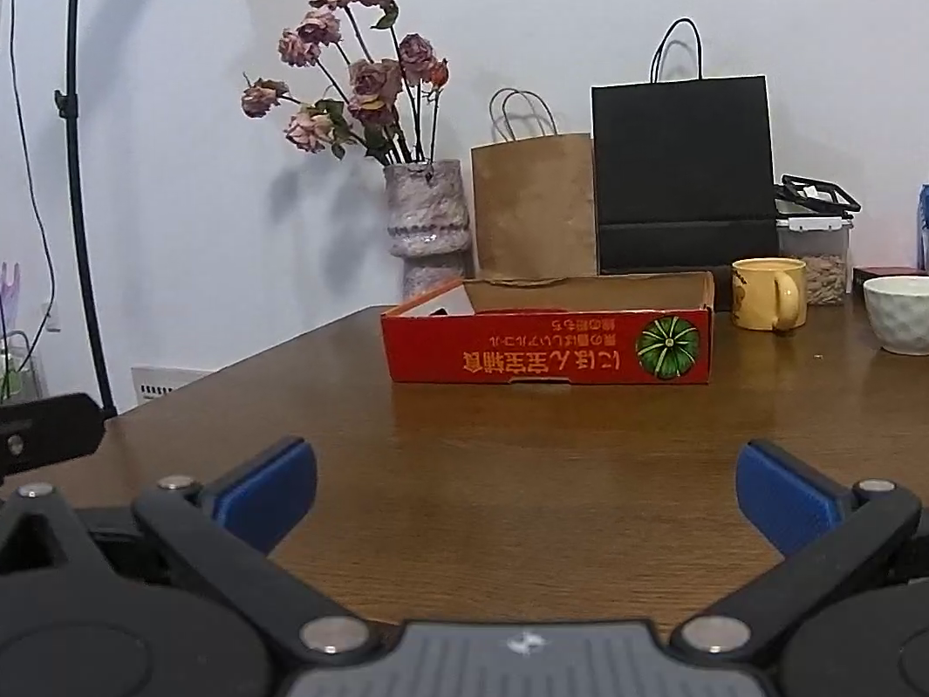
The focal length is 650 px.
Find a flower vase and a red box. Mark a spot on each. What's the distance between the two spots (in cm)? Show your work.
Flower vase: at (427, 207), depth ≈ 97.5 cm
Red box: at (582, 329), depth ≈ 59.4 cm
Difference in the image plane ≈ 26.0 cm
Depth difference = 97.5 - 59.4 = 38.1 cm
Distance = √(difference in the image plane² + depth difference²) = √(26.0² + 38.1²) = 46.1 cm
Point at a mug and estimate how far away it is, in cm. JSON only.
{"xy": [767, 289], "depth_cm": 73.2}
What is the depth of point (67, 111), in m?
0.892
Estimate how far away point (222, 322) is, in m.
1.290
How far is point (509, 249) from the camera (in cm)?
100.4
